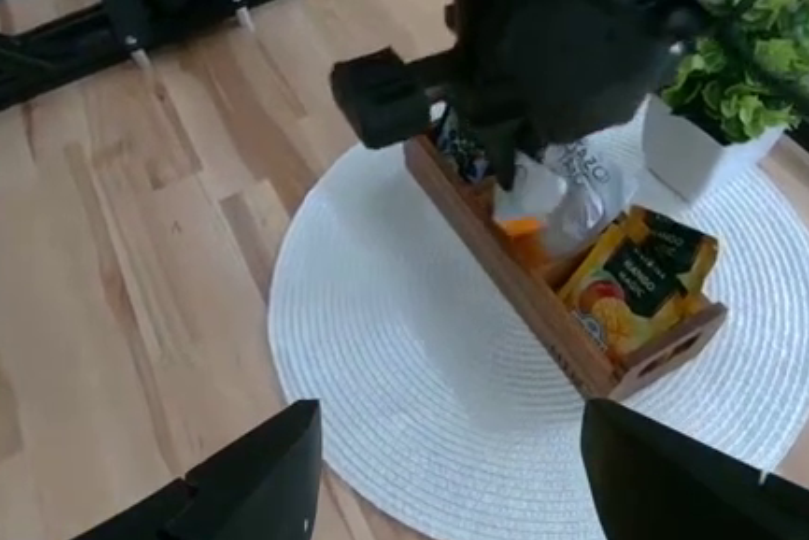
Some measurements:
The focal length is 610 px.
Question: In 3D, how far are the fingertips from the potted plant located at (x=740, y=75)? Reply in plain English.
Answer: About 32.6 cm from the potted plant located at (x=740, y=75).

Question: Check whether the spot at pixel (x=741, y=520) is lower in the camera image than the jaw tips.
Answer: Yes.

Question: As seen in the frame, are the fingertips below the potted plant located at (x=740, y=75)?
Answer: Yes.

